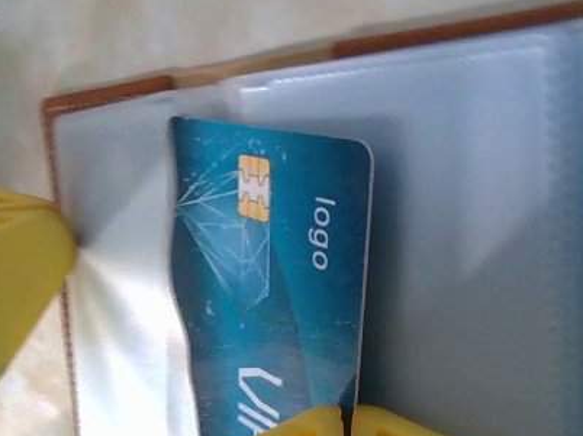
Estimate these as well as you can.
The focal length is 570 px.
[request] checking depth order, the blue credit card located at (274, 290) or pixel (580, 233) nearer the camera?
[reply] Pretty sure it's pixel (580, 233).
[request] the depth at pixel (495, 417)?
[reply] Somewhere near 8.1 cm.
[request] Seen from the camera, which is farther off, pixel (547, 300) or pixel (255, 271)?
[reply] pixel (255, 271)
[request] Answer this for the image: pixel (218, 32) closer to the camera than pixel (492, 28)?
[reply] No.
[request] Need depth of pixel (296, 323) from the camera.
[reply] I'd say 9.6 cm.
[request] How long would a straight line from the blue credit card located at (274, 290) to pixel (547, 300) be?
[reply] Somewhere around 4.5 cm.
